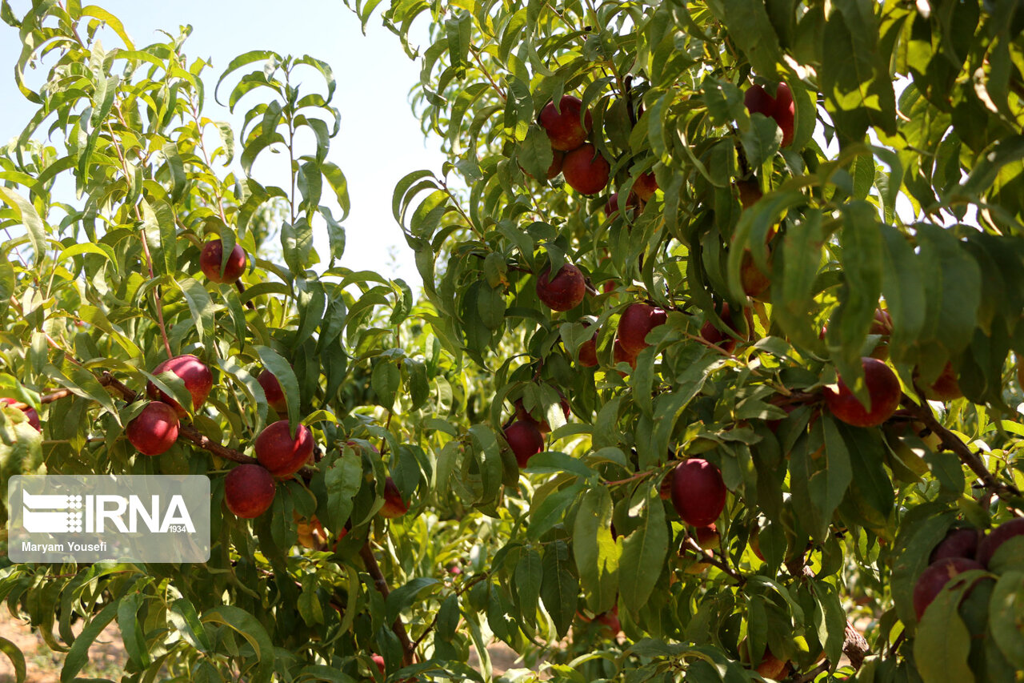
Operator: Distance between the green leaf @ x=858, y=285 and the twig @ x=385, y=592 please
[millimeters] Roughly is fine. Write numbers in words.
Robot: One thousand thirty-seven millimetres.
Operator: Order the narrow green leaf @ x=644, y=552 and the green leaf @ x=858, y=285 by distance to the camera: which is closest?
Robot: The green leaf.
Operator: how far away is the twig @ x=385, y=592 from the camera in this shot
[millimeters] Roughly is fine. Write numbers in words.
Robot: One thousand six hundred twenty-five millimetres.
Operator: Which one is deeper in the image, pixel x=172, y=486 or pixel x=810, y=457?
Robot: Pixel x=172, y=486.
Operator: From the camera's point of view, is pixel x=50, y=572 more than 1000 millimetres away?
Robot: Yes.
